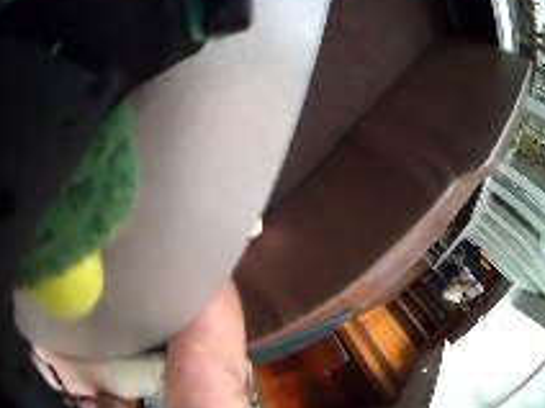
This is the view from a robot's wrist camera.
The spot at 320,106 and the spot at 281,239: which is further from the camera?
The spot at 281,239 is more distant.
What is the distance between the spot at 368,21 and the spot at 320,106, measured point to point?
Estimated: 38.5cm.
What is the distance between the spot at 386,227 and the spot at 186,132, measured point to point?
Somewhere around 53.3cm.
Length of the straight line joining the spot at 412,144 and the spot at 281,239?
Around 55.4cm.
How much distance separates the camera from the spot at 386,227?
47.3cm or so.
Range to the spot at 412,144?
Its depth is about 48.5cm.
